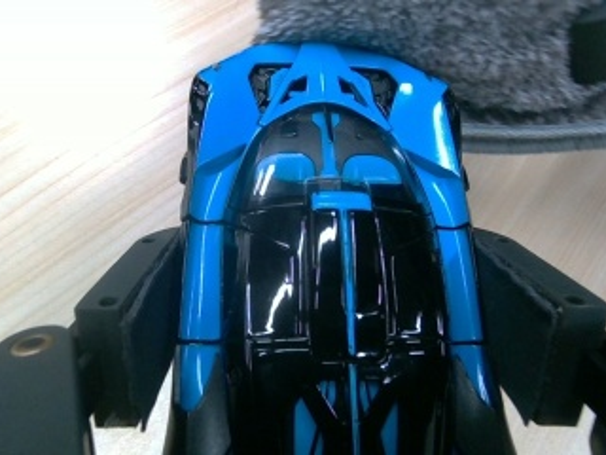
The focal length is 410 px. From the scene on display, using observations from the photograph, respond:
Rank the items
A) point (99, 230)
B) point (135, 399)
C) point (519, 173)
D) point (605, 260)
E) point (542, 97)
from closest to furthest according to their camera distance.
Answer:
1. point (135, 399)
2. point (542, 97)
3. point (99, 230)
4. point (605, 260)
5. point (519, 173)

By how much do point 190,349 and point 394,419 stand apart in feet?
0.125

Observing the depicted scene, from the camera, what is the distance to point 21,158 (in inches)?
7.63

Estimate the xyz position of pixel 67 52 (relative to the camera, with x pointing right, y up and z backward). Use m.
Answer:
(-0.139, 0.103, -0.233)

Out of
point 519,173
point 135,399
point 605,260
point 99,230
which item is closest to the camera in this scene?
point 135,399

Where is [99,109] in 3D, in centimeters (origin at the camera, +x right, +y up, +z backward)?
(-11.0, 6.4, -21.5)

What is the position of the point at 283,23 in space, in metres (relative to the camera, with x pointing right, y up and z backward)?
(-0.005, 0.050, -0.100)

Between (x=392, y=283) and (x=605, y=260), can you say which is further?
(x=605, y=260)

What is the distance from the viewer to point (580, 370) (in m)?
0.064

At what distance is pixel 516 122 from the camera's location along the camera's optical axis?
0.453 ft

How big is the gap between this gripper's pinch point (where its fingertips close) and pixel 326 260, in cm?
3.9

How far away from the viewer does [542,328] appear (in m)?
0.067

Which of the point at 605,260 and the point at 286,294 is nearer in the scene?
the point at 286,294

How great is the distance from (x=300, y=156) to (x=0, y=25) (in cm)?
26.3

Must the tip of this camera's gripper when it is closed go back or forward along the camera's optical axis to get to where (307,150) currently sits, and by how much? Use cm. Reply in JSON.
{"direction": "back", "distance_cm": 3.0}

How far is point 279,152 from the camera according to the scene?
0.083 m

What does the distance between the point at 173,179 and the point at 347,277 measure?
0.482 feet

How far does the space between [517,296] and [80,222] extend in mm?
176

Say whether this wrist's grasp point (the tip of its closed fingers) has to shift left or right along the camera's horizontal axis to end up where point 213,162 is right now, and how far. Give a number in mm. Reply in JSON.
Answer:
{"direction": "left", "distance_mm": 21}

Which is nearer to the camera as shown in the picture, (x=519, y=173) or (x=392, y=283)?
(x=392, y=283)

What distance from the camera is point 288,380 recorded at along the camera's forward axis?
0.071m

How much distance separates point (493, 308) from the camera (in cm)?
8.0

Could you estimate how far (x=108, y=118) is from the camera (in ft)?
0.698

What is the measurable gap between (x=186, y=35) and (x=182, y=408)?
0.796ft

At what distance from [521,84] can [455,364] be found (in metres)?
0.092

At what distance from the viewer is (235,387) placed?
0.235 feet

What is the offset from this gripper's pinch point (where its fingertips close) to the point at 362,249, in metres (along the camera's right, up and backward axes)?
(0.007, 0.004, 0.038)
